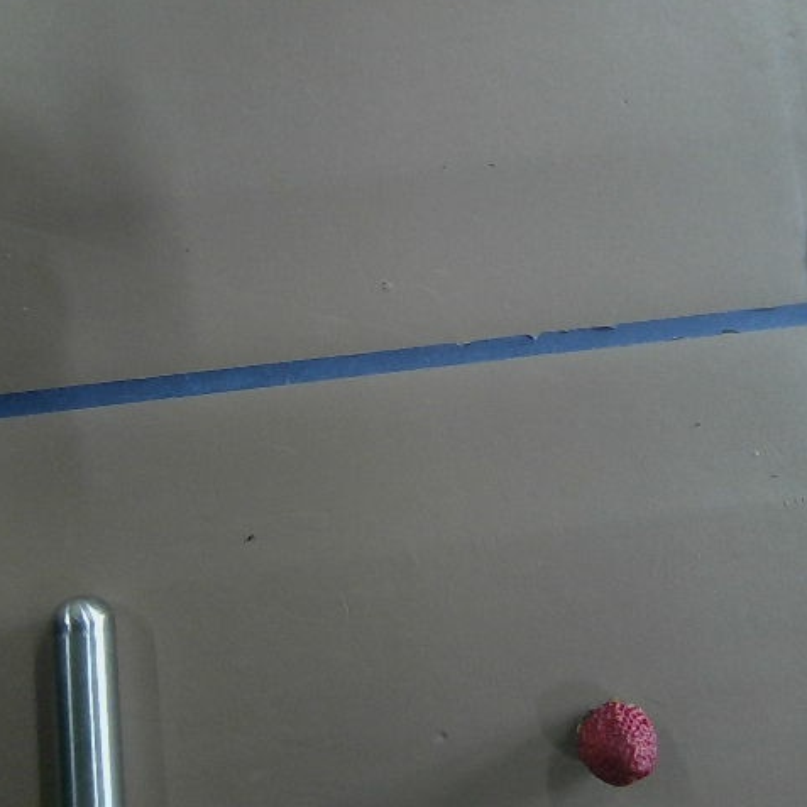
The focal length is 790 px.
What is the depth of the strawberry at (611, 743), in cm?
30.8
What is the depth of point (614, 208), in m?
0.347
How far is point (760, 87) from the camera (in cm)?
35.6
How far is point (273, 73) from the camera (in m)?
0.340
